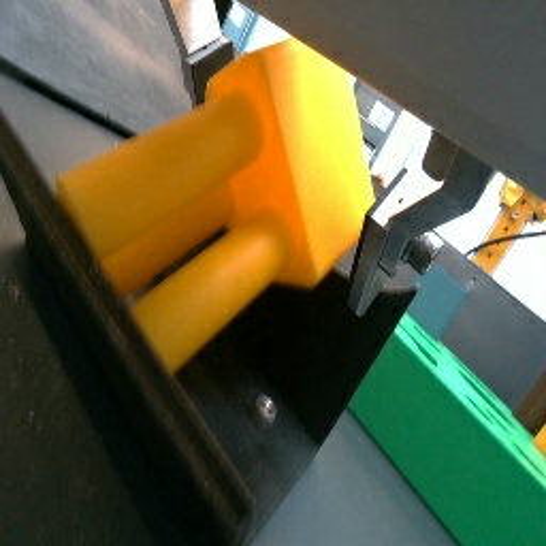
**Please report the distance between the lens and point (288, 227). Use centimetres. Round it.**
approx. 12 cm

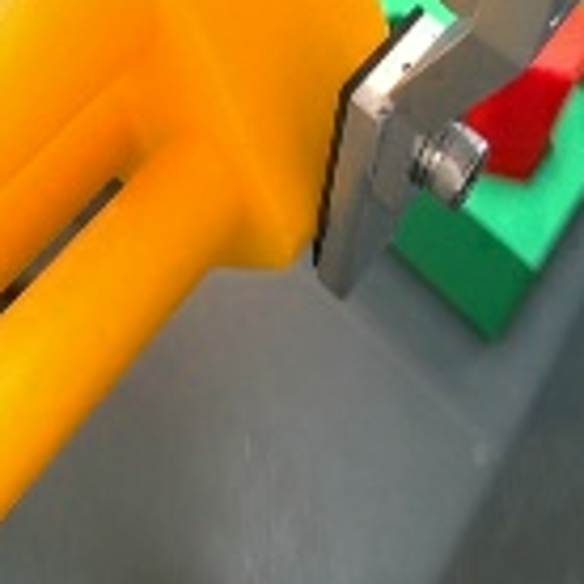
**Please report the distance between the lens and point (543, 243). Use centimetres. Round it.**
approx. 32 cm

